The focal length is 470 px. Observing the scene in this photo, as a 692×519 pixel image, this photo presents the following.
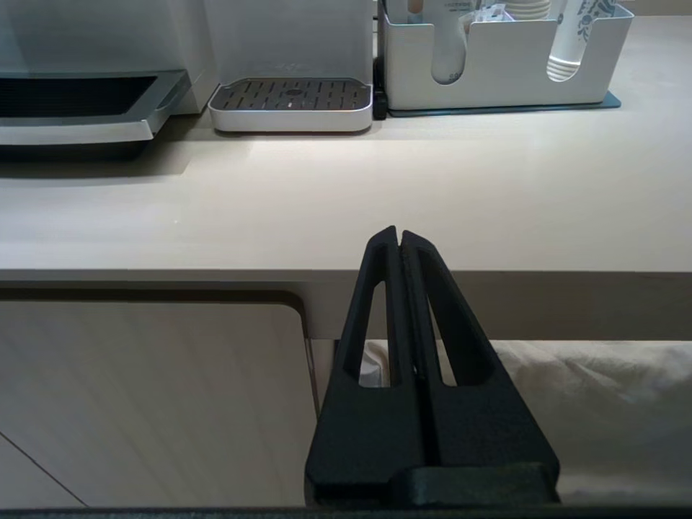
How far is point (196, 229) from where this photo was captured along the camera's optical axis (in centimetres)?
42.5

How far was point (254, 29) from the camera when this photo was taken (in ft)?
1.842

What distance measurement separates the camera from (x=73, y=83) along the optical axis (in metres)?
0.531

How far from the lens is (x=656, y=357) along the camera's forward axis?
67.7 cm

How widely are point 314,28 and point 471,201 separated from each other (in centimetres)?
29.0

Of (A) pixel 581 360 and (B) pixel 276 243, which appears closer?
(B) pixel 276 243

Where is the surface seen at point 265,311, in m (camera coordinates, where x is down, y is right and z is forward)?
(0.044, -0.069, 0.404)

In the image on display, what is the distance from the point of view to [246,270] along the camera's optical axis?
1.260ft

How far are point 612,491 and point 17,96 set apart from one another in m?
0.962

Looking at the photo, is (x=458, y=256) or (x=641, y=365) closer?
(x=458, y=256)

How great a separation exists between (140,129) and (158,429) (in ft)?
1.146

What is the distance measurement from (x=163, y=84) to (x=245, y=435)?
415mm

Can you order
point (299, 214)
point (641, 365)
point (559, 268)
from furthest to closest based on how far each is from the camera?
point (641, 365), point (299, 214), point (559, 268)

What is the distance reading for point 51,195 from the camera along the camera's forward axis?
47.1cm

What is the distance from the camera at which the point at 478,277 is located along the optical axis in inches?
14.94

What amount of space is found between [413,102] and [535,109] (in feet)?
0.507

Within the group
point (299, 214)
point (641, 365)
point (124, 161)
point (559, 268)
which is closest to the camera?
point (559, 268)

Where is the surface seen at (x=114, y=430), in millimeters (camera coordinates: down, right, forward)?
(210, -283, 577)

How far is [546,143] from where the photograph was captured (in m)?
0.520

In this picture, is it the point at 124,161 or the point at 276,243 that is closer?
the point at 276,243

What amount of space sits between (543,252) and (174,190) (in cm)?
35.0

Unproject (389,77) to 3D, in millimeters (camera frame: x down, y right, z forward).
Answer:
(-213, 51, 554)

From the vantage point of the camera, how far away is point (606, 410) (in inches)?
27.30
